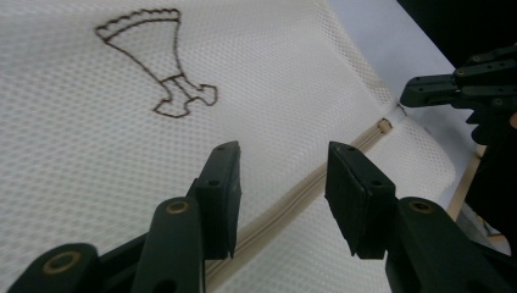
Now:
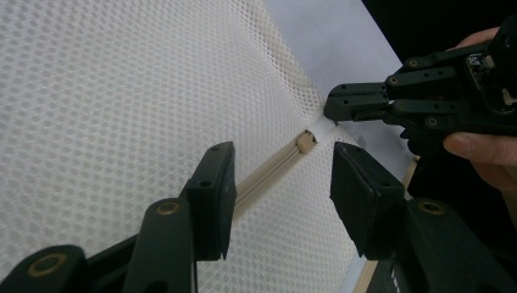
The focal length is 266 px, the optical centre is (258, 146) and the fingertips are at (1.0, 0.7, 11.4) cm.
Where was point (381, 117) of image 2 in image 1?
[450, 102]
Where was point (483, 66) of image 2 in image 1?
out of view
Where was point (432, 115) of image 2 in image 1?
[497, 97]
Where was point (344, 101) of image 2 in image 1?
[419, 89]
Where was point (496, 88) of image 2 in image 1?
out of view
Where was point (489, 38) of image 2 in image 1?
out of view
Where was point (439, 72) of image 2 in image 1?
[501, 64]
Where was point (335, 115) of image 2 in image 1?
[411, 101]
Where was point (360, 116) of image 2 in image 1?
[432, 101]
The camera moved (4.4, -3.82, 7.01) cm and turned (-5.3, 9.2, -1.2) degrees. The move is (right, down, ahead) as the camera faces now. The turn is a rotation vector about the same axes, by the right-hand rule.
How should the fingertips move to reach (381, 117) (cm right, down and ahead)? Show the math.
Match in image 1: (450, 102)
Lens distortion: small
Corrected for the turn = (450, 102) rotated by (5.3, -9.2, 1.2) degrees = (395, 85)
Disparity in y = 85 − 117 = -32 px
Pixels from centre = 85 − 146 = -61 px
Depth = (focal length × move down − pixels from centre × move ahead) / disparity = (266 × (-3.82) − (-61) × 7.01) / (-32) = (-1016.12 − (-427.61)) / (-32) = -588.51 / (-32) = 18.4 cm
Right of the camera = (x − centre x) × depth / focal length = (381 − 258) × 18.4 / 266 = 8.5 cm
Down from the camera = (y − centre y) × depth / focal length = (117 − 146) × 18.4 / 266 = -2.0 cm
From the fingertips = (right, down, depth) − fingertips = (8.5, -2.0, 18.4) − (1.0, 0.7, 11.4) = (7.5, -2.7, 7.0) cm
If I closed now, would that point be between the fingertips? no
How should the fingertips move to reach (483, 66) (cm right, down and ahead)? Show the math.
Match in image 1: out of view, so can't triangulate
Estimated depth ≈ 16.8 cm
Right of the camera ≈ 14.4 cm
Down from the camera ≈ -5.1 cm
From the fingertips = (right, down, depth) − fingertips = (14.4, -5.1, 16.8) − (1.0, 0.7, 11.4) = (13.4, -5.8, 5.4) cm
If I closed now, would that point be between the fingertips? no
